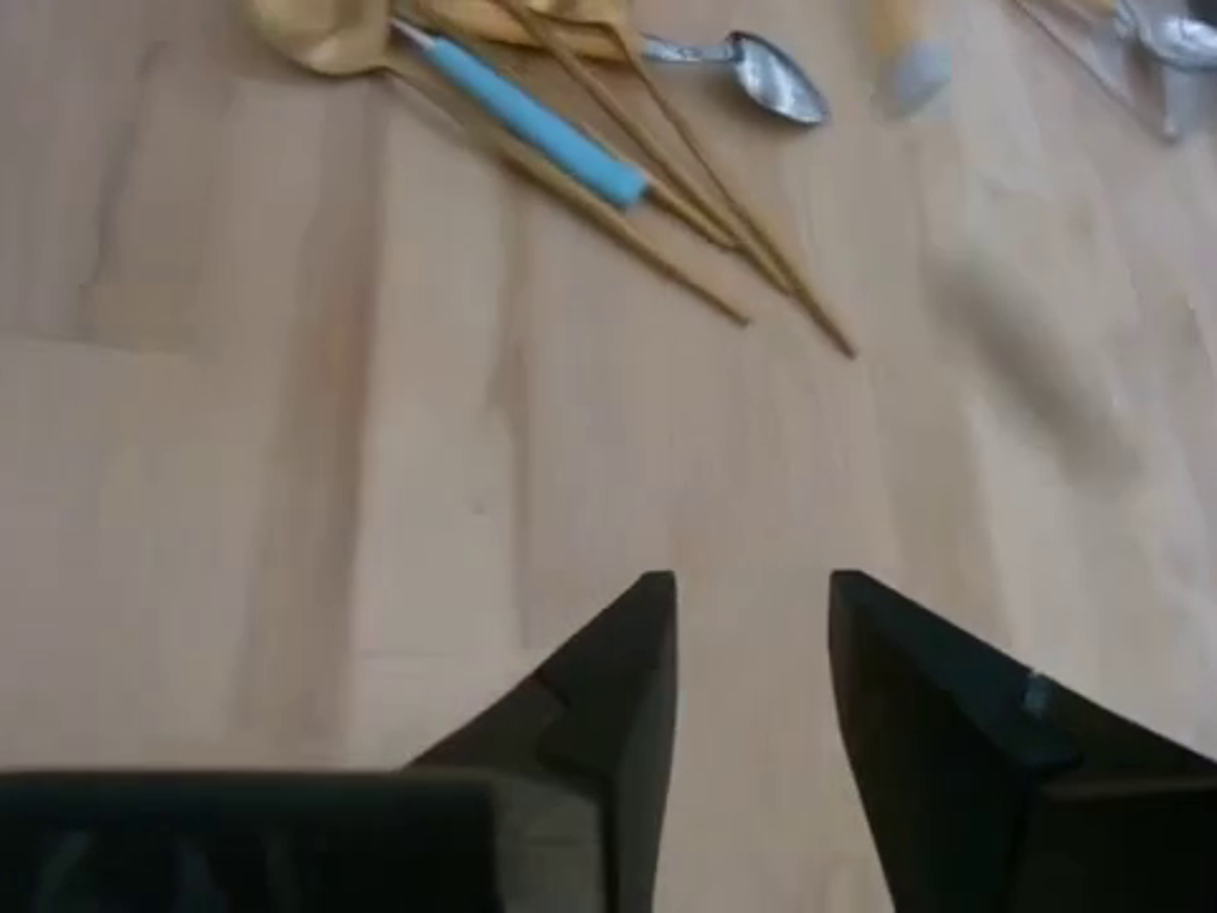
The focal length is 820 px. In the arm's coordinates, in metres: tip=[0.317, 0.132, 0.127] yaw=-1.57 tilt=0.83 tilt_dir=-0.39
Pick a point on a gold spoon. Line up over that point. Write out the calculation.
Gold spoon: pixel (338, 51)
Going straight down, the gripper lands at: (527, 701)
Offset right in the picture ≈ -0.080 m
Offset up in the picture ≈ 0.205 m
Picture right, in the arm's axes = (cos(yaw), sin(yaw)) = (cos(-1.57), sin(-1.57)) = (0.001, -1.000)
Picture up, in the arm's axes = (-sin(yaw), cos(yaw)) = (1.000, 0.001)
Move = offset right · picture right + offset up · picture up = -0.080 · (0.001, -1.000) + 0.205 · (1.000, 0.001) = (0.205, 0.080) m
Goal = tip + move = (0.317, 0.132) + (0.205, 0.080) = (0.522, 0.212) m
Distance to move = √(0.205² + 0.080²) = 0.220 m
Lined up before moving (within 0.02 m)? 0.220 ≥ 0.02, so no
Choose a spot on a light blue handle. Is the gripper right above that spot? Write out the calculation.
Light blue handle: pixel (612, 176)
Going straight down, the gripper lands at: (527, 701)
Offset right in the picture ≈ 0.016 m
Offset up in the picture ≈ 0.181 m
Picture right, in the arm's axes = (cos(yaw), sin(yaw)) = (cos(-1.57), sin(-1.57)) = (0.001, -1.000)
Picture up, in the arm's axes = (-sin(yaw), cos(yaw)) = (1.000, 0.001)
Move = offset right · picture right + offset up · picture up = 0.016 · (0.001, -1.000) + 0.181 · (1.000, 0.001) = (0.181, -0.016) m
Goal = tip + move = (0.317, 0.132) + (0.181, -0.016) = (0.498, 0.116) m
Distance to move = √(0.181² + (-0.016)²) = 0.182 m
Lined up (within 0.02 m)? 0.182 ≥ 0.02, so no
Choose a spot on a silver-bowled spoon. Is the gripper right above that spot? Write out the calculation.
Silver-bowled spoon: pixel (772, 77)
Going straight down, the gripper lands at: (527, 701)
Offset right in the picture ≈ 0.083 m
Offset up in the picture ≈ 0.256 m
Picture right, in the arm's axes = (cos(yaw), sin(yaw)) = (cos(-1.57), sin(-1.57)) = (0.001, -1.000)
Picture up, in the arm's axes = (-sin(yaw), cos(yaw)) = (1.000, 0.001)
Move = offset right · picture right + offset up · picture up = 0.083 · (0.001, -1.000) + 0.256 · (1.000, 0.001) = (0.256, -0.083) m
Goal = tip + move = (0.317, 0.132) + (0.256, -0.083) = (0.573, 0.049) m
Distance to move = √(0.256² + (-0.083)²) = 0.269 m
Lined up (within 0.02 m)? 0.269 ≥ 0.02, so no
